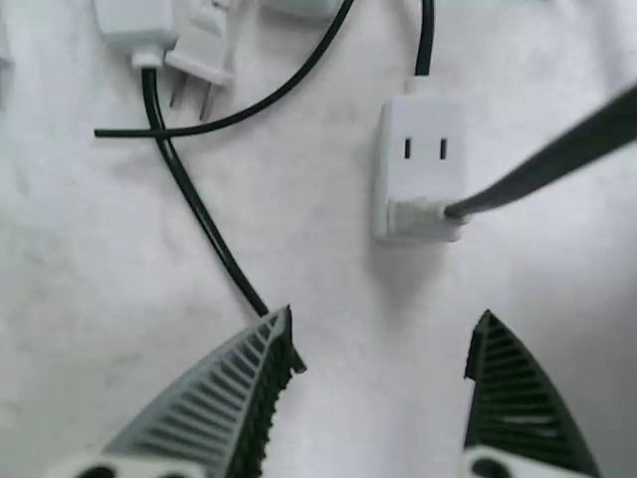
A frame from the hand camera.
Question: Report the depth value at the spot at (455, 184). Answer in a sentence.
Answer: Seen from the camera, the spot at (455, 184) lies at a depth of 151 mm.

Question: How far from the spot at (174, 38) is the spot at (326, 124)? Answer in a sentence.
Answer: The spot at (174, 38) lies at a distance from the spot at (326, 124) of about 62 mm.

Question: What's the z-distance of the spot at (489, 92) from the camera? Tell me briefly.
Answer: The spot at (489, 92) sits 168 mm from the camera.

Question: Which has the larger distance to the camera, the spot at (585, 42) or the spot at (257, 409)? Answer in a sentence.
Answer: Of the spot at (585, 42) and the spot at (257, 409), the one sitting further away is the spot at (585, 42).

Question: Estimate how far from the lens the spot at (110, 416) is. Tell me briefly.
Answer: The depth of the spot at (110, 416) is 187 mm.

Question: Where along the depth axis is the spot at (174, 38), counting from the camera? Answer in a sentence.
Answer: The spot at (174, 38) has a depth from the camera of 160 mm.

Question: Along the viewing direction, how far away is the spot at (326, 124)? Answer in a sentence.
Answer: Seen from the camera, the spot at (326, 124) lies at a depth of 173 mm.

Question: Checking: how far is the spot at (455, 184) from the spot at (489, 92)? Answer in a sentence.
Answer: The direct distance between the spot at (455, 184) and the spot at (489, 92) works out to 44 mm.

